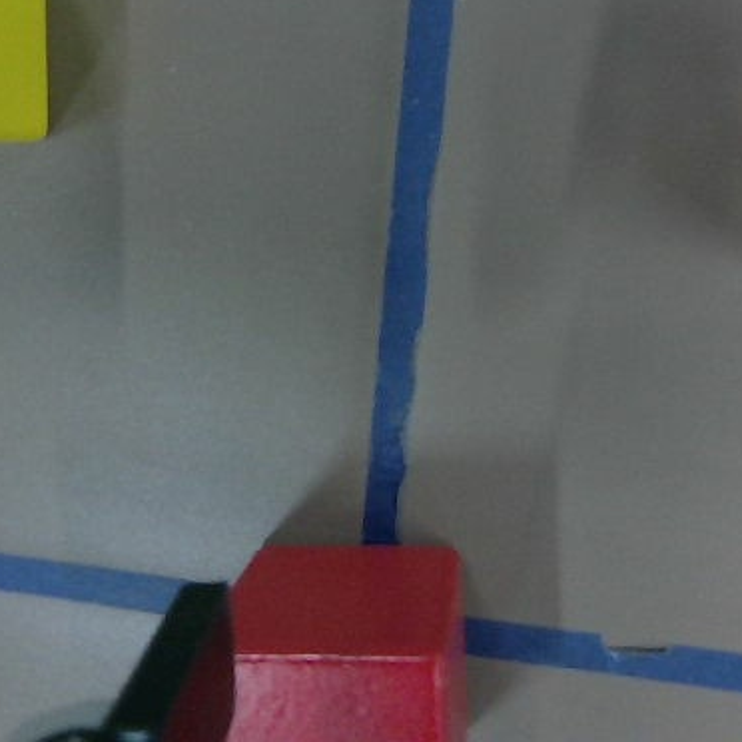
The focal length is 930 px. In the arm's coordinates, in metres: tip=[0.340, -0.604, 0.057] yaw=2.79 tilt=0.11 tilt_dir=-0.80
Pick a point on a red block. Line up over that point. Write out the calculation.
Red block: pixel (348, 631)
Going straight down, the gripper lands at: (513, 494)
Offset right in the image ≈ -0.033 m
Offset up in the image ≈ -0.016 m
Image right, in the arm's axes = (cos(yaw), sin(yaw)) = (cos(2.79), sin(2.79)) = (-0.939, 0.344)
Image up, in the arm's axes = (-sin(yaw), cos(yaw)) = (-0.344, -0.939)
Move = offset right × image right + offset up × image up = -0.033 × (-0.939, 0.344) + (-0.016) × (-0.344, -0.939) = (0.036, 0.004) m
Target = tip + move = (0.340, -0.604) + (0.036, 0.004) = (0.376, -0.600) m
Length of the move = √(0.036² + 0.004²) = 0.036 m
Lined up already (within 0.02 m)? 0.036 ≥ 0.02, so no
